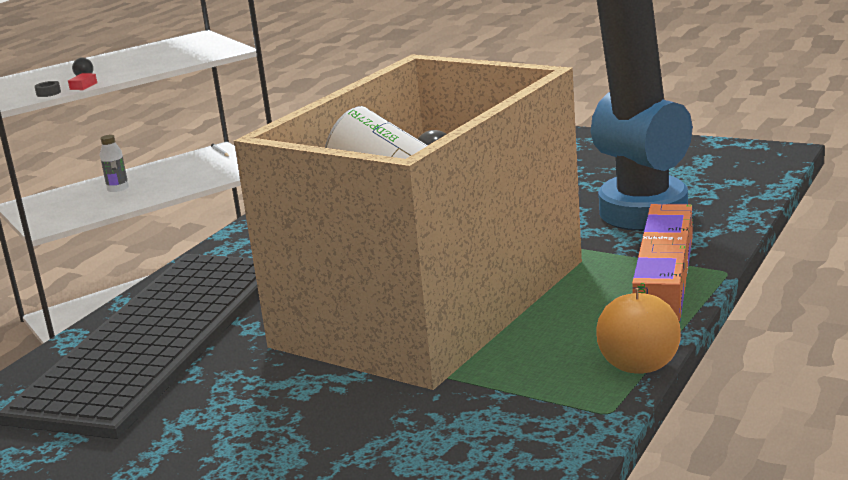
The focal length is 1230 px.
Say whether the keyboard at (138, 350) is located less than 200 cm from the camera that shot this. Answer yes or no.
yes
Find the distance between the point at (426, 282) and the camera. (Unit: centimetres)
About 109 cm from the camera.
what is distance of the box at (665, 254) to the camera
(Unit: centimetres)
125 cm, roughly.
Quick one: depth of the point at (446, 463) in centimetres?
I'd say 102 cm.
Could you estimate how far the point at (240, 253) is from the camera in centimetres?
Roughly 147 cm.
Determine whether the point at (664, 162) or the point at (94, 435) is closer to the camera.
The nearer one is the point at (94, 435).
